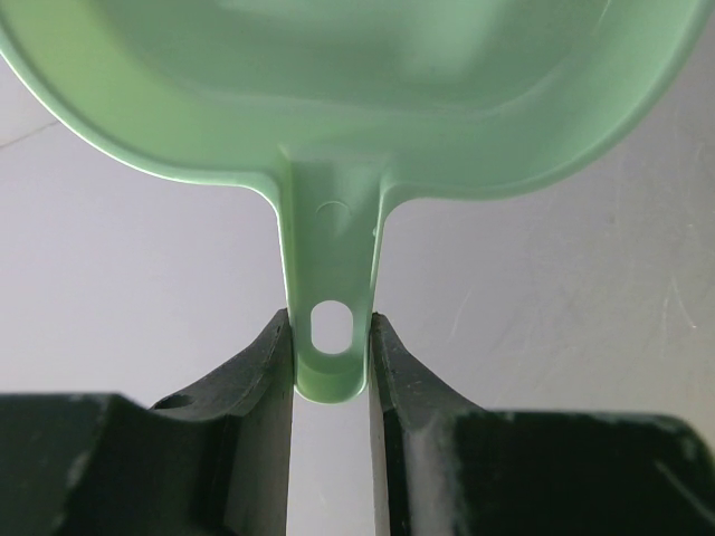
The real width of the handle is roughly 2.4 cm.
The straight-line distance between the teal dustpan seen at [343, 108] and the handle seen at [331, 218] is 2.9 cm.
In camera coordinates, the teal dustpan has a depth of 11.2 cm.
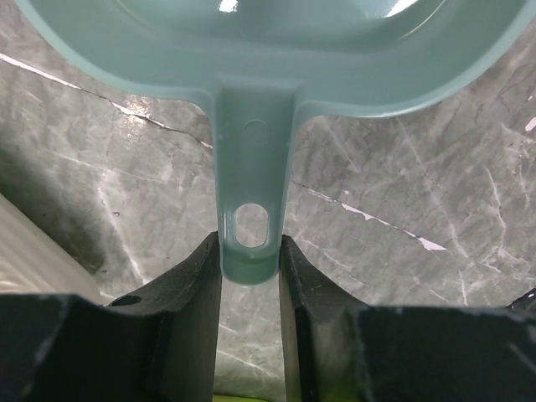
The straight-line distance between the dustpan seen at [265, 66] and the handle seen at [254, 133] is 2.3 cm.
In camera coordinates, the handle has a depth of 10.6 cm.
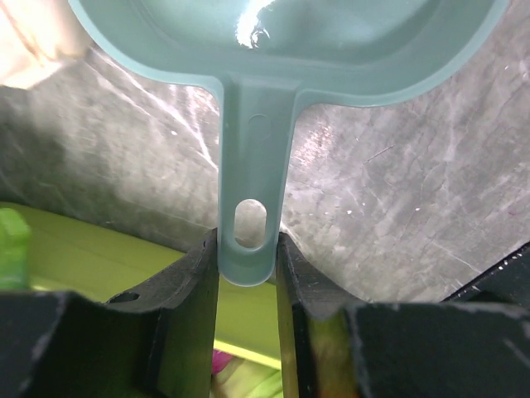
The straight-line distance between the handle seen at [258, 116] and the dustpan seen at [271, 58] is 2.9 cm.
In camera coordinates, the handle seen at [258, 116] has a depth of 10.9 cm.
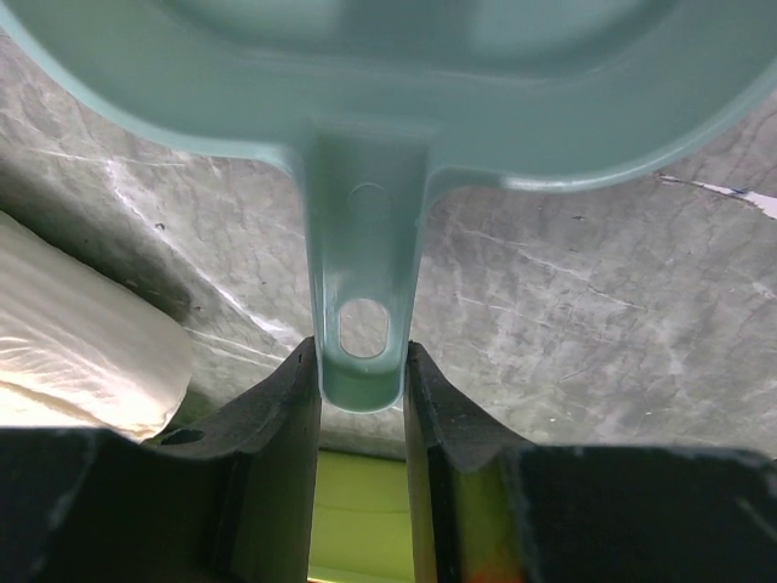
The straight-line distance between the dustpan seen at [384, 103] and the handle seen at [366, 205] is 2.3 cm.
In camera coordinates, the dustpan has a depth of 10.7 cm.
